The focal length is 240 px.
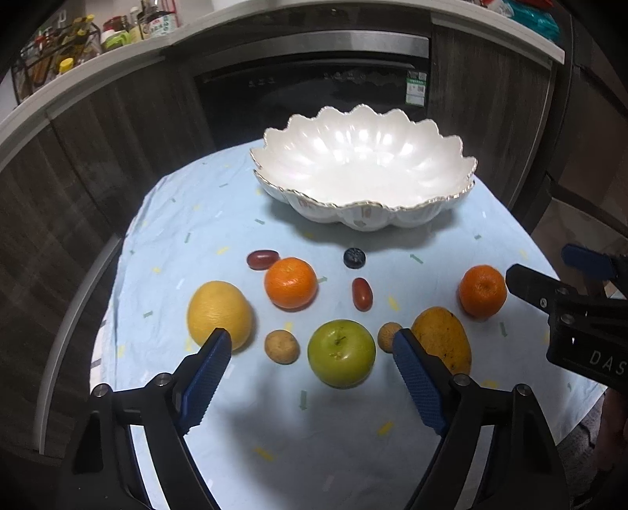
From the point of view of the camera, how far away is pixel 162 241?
284mm

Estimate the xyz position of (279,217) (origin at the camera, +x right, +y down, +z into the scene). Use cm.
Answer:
(-3.8, -6.1, 29.0)

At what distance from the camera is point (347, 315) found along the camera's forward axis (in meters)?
0.204

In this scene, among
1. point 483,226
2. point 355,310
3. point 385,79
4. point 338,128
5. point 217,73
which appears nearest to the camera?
point 355,310

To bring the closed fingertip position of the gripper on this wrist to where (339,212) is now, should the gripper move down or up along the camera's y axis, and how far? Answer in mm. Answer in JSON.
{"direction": "up", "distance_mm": 82}

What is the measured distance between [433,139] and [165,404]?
0.410 m

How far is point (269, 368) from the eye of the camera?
0.180 m

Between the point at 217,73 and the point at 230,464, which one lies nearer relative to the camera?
the point at 230,464

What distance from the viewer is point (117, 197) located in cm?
39.6

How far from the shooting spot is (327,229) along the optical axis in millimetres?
269

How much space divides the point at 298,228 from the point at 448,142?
0.251 metres

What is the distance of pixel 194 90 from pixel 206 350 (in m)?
0.715

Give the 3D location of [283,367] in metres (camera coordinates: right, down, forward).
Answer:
(-0.022, 0.080, 0.180)

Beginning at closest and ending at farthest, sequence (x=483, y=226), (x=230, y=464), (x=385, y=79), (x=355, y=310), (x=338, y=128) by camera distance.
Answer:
1. (x=230, y=464)
2. (x=355, y=310)
3. (x=483, y=226)
4. (x=338, y=128)
5. (x=385, y=79)

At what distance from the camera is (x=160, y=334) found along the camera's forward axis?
0.204 metres

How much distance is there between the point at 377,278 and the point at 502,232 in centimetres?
18.8

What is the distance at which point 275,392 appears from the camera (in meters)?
0.168

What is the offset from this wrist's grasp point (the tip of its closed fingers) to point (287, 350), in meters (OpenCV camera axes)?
(-0.017, 0.028, 0.042)

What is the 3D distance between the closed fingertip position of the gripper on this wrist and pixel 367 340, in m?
0.047

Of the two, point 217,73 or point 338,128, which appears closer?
point 338,128

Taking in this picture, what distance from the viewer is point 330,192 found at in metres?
0.301

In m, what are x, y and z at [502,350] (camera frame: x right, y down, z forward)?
(0.174, 0.076, 0.157)

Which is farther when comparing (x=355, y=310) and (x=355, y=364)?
(x=355, y=310)

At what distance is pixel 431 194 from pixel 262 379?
0.928 ft

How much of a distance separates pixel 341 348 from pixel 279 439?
0.086m

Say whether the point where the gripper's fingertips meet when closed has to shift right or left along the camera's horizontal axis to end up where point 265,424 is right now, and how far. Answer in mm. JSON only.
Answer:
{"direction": "left", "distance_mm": 34}

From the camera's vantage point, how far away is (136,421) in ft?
0.175
